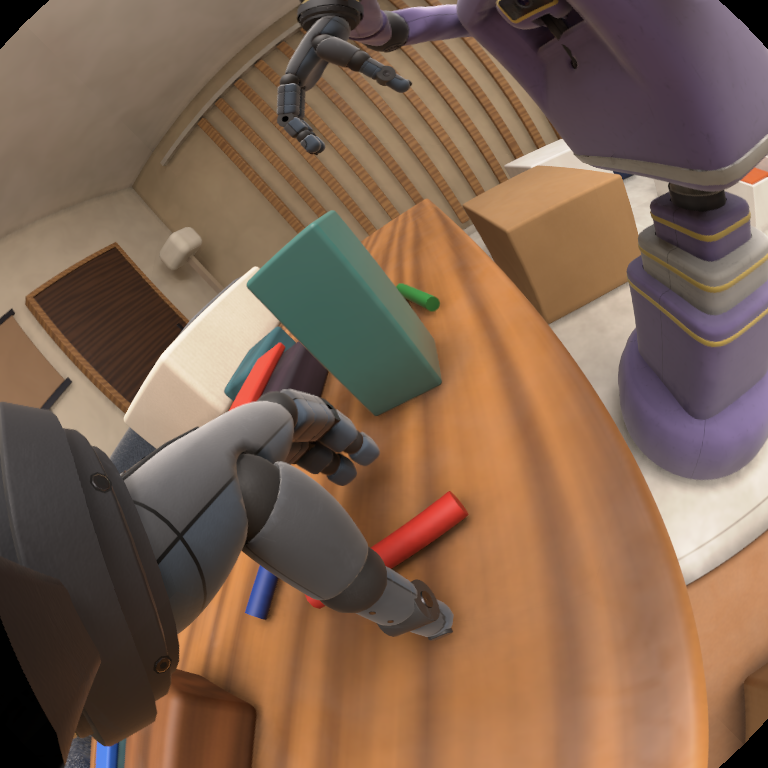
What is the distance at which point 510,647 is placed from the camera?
0.081 meters

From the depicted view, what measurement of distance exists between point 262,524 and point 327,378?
0.981 feet

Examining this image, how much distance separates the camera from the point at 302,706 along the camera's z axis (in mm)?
97

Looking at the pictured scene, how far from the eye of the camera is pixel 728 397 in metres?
0.375

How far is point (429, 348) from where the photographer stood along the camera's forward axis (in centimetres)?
23.0

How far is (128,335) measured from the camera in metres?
1.804

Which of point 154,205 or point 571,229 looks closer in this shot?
point 571,229

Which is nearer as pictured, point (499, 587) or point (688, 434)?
point (499, 587)

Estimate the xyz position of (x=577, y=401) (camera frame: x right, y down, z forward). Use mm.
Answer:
(102, 9, 139)

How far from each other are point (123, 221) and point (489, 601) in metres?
3.796

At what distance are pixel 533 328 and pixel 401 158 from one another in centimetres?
287.9

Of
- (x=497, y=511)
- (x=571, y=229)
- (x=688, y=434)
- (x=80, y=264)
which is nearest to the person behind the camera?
(x=497, y=511)

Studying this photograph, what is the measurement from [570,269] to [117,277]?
3192 millimetres

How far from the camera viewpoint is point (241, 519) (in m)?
0.055

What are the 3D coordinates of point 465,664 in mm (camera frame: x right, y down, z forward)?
(33, 114, 85)

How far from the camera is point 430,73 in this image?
164.4 centimetres

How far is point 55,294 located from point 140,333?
84.3 cm

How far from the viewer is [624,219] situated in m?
0.890

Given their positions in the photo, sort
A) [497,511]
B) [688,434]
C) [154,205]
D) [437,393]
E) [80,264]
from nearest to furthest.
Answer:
[497,511]
[437,393]
[688,434]
[80,264]
[154,205]

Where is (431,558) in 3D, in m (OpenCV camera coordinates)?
(0.023, 0.086, 0.133)

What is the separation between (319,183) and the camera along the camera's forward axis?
95.50 inches

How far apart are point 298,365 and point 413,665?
280mm
